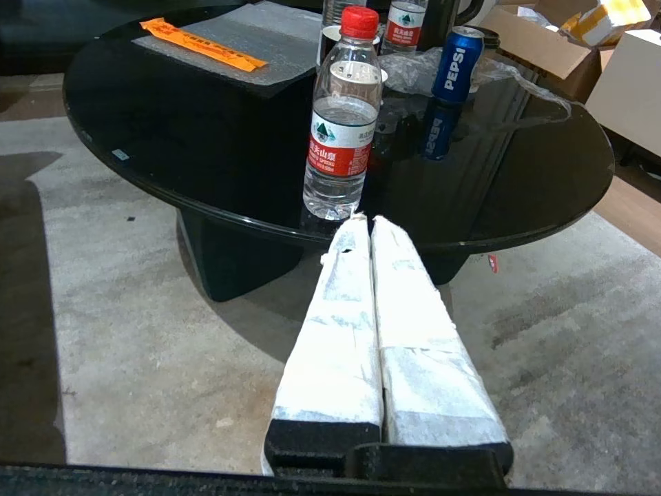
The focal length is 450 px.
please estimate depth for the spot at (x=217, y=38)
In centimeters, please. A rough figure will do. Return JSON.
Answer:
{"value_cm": 88}
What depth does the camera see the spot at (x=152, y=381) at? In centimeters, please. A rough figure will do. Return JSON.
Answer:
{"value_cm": 79}
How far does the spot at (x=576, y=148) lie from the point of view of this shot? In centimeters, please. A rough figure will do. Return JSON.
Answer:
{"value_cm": 73}
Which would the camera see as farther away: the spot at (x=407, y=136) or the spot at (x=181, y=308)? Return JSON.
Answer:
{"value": "spot at (x=181, y=308)"}
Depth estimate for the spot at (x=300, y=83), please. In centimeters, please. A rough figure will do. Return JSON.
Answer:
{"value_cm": 79}
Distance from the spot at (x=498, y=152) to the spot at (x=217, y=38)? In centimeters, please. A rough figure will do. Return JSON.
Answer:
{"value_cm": 58}
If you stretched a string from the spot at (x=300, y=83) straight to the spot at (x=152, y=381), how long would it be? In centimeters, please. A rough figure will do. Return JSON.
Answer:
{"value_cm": 59}
